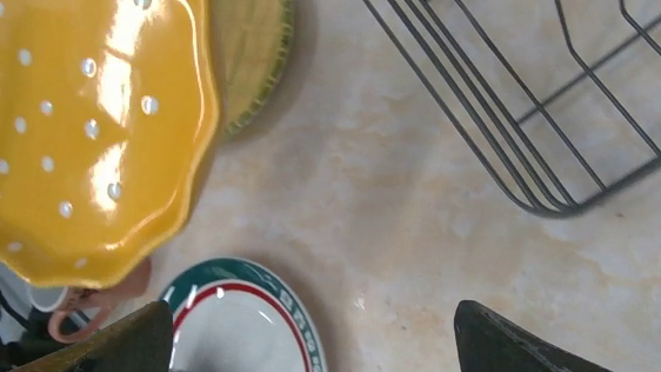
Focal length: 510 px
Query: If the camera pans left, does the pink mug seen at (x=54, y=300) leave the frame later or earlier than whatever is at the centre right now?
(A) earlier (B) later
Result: (B)
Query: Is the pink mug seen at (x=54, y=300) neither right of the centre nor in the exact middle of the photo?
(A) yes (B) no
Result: (A)
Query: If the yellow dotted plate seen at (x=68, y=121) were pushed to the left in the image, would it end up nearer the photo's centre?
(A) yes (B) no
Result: (B)
